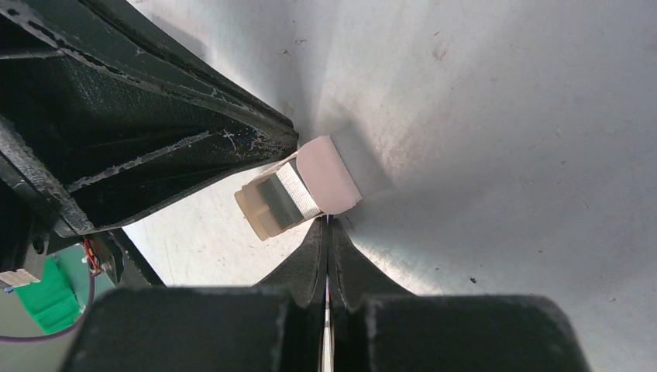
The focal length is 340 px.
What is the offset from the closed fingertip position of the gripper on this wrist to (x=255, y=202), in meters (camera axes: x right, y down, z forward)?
(-0.033, -0.009, 0.002)

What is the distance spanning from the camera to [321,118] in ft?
0.446

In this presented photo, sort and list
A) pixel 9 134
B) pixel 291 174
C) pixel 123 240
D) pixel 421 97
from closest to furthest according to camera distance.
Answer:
pixel 9 134 → pixel 421 97 → pixel 291 174 → pixel 123 240

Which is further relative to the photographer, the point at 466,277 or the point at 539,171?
the point at 466,277

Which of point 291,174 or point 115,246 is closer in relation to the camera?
point 291,174

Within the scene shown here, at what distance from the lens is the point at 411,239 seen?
129 mm

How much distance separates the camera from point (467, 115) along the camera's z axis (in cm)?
10.0

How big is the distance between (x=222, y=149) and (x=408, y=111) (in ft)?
0.226

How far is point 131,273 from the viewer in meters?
0.397

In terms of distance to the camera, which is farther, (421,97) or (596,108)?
(421,97)

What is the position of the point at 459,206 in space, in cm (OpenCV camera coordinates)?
(4.3, 0.7, 11.2)

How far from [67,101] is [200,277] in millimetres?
212

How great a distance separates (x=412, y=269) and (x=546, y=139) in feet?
0.224

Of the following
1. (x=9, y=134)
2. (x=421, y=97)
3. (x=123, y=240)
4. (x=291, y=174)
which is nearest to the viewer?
(x=9, y=134)

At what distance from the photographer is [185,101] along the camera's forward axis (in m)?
0.101

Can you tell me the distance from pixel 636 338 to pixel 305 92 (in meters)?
0.132

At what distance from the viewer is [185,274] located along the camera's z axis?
0.961 feet

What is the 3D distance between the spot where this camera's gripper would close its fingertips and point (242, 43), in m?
0.090

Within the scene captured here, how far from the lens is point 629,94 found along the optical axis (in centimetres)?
7.6

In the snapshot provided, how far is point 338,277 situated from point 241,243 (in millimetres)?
143

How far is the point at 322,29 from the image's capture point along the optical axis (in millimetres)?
121

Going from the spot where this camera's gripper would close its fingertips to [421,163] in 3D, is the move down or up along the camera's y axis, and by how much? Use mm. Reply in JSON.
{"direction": "up", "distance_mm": 25}

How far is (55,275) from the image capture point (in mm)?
748

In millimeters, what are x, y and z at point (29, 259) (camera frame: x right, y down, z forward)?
(-85, 21, 93)

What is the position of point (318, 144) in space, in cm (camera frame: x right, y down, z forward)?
(-0.5, -1.6, 12.5)

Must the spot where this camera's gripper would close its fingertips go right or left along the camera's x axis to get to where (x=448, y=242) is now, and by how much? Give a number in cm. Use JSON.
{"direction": "right", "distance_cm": 4.3}

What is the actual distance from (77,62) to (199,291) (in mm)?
83
